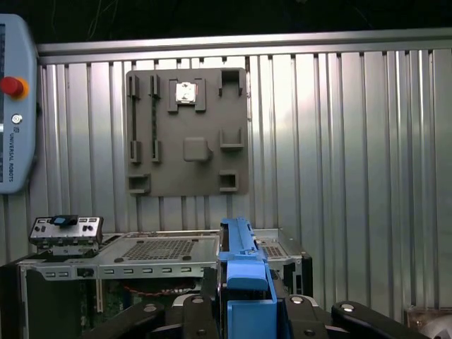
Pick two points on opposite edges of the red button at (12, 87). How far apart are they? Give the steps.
True size ≈ 3.0 cm
Edges: (12, 77), (12, 96)
Size in the image = 96 − 77 = 19 px
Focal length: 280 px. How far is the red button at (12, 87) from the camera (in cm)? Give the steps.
Distance from the camera = focal length × true size ÷ size in the image = 280 × 3.0 ÷ 19 = 44.2 cm
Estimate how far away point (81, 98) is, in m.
0.488
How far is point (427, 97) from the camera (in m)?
0.486
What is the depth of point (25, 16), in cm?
135.2
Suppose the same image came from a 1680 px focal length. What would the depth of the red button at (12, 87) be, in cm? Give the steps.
Distance from the camera = focal length × true size ÷ size in the image = 1680 × 3.0 ÷ 19 = 265.3 cm
